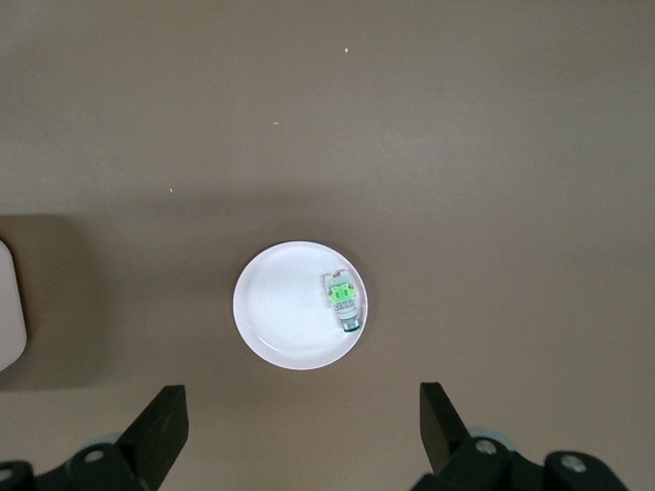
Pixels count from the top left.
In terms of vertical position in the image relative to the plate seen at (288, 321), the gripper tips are further down.
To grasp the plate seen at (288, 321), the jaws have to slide left.
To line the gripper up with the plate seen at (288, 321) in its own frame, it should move 4.4 centimetres left and 9.2 centimetres down.
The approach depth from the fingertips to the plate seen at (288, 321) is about 39.1 centimetres.
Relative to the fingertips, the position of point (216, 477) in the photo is lower.
